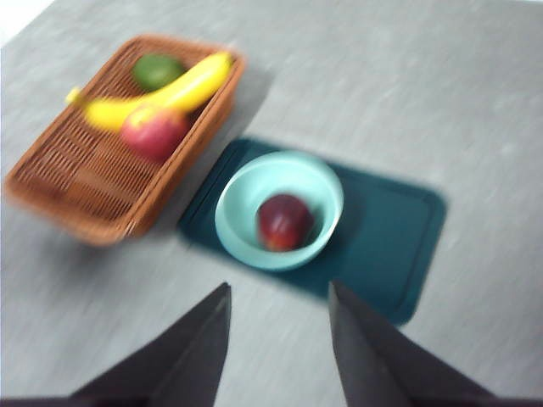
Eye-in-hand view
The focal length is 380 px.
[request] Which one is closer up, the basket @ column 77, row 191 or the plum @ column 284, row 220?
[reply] the plum
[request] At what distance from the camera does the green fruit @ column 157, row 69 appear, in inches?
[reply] about 20in
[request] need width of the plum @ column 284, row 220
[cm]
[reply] about 6cm
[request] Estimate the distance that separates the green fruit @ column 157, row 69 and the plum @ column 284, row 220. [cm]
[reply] about 29cm
